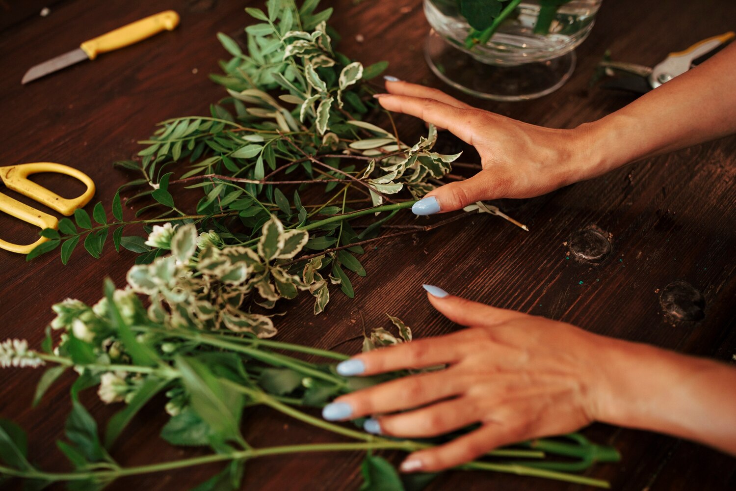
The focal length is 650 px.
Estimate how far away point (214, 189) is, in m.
0.512
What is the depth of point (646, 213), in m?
0.539
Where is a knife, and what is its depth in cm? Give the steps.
Position in the image: (107, 42)
Edges: (20, 81), (178, 14)
Apparent span = sqrt((178 - 20)^2 + (81 - 14)^2) = 172 px
Actual span: about 17.4 cm
Depth = focal length * actual span / apparent span = 650 * 17.4 / 172 = 65.8 cm
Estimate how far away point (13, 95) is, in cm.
62.4
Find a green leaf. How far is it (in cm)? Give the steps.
Position in the image: (211, 397)
Edges: (180, 356), (241, 437)
Apparent span = sqrt((241 - 180)^2 + (437 - 356)^2) = 101 px
Actual span: about 5.9 cm
Depth = focal length * actual span / apparent span = 650 * 5.9 / 101 = 38.0 cm
